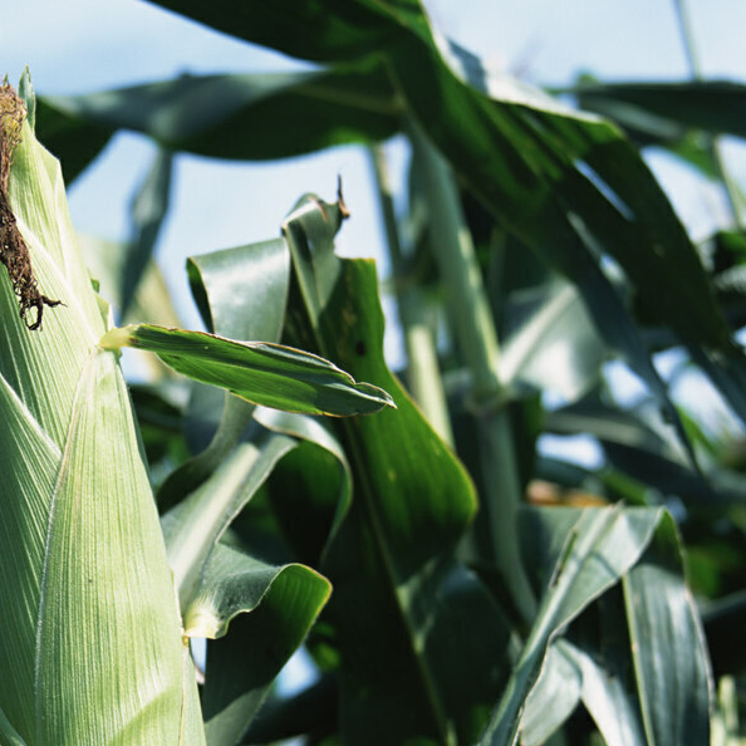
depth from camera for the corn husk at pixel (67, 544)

384 millimeters.

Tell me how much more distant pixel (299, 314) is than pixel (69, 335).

150 millimeters.

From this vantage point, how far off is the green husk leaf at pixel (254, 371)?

425 millimeters.

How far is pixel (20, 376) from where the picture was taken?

403 millimeters.

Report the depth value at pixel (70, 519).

386 millimeters.

